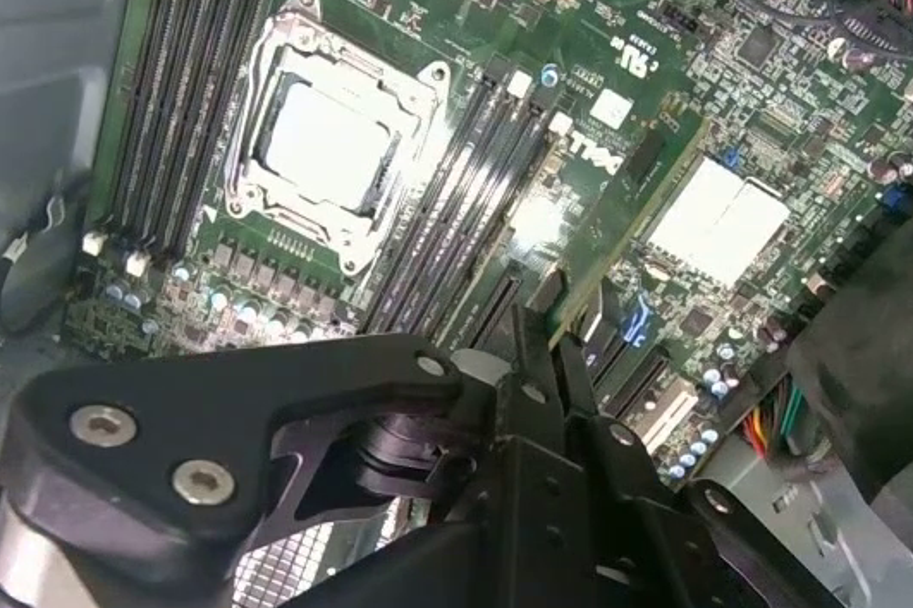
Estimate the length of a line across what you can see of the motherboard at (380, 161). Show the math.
Physical span ≈ 31.7 cm
Edges: (108, 102), (831, 259)
Apparent span = √((831 − 108)² + (259 − 102)²) = 740 px
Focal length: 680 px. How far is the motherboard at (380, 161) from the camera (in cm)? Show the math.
Distance from the camera = focal length × physical span ÷ apparent span = 680 × 31.7 ÷ 740 = 29.1 cm
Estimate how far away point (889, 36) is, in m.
0.247
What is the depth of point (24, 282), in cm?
29.2
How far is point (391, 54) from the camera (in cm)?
26.6
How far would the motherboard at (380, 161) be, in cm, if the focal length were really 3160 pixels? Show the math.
Distance from the camera = focal length × physical span ÷ apparent span = 3160 × 31.7 ÷ 740 = 135.4 cm
